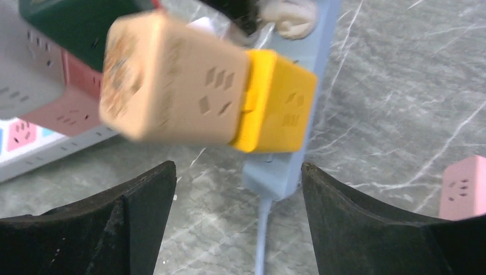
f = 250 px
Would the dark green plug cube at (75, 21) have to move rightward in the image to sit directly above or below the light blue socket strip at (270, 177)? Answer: yes
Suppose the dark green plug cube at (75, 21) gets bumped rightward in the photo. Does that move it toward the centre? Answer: yes
